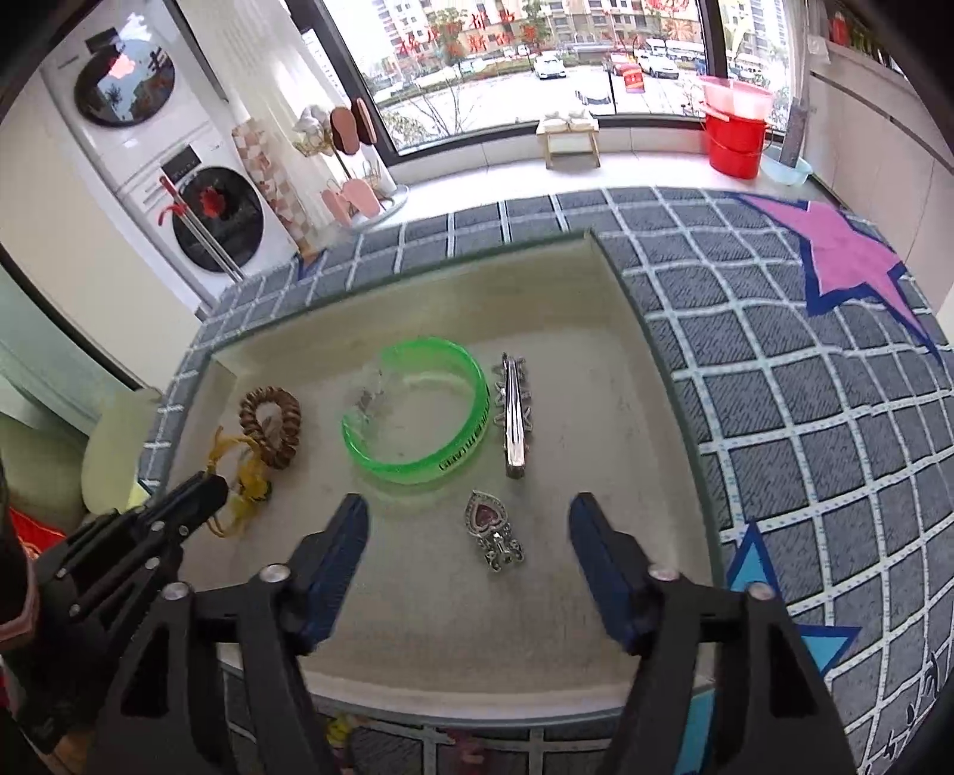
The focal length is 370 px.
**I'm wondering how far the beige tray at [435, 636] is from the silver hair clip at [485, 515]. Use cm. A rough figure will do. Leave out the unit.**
6

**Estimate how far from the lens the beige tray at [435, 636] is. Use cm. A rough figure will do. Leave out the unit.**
13

